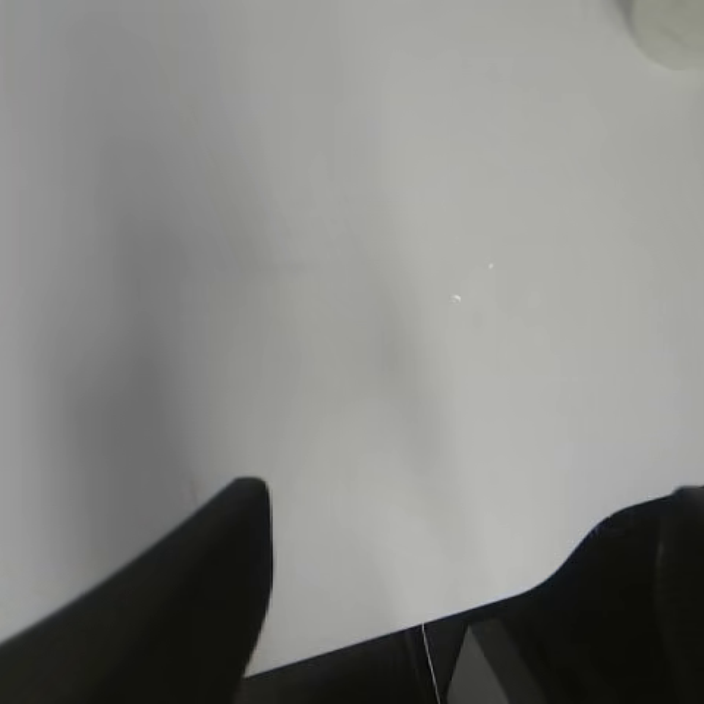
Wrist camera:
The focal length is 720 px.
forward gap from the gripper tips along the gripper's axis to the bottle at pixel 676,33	286 mm
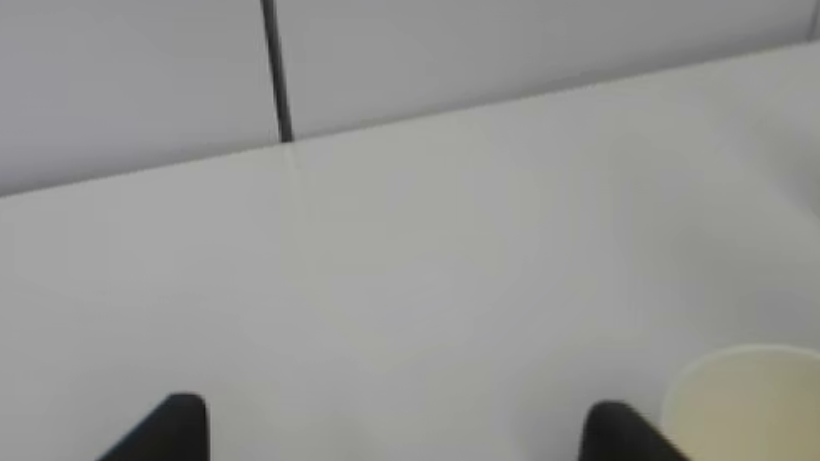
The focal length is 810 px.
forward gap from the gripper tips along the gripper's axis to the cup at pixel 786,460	107 mm
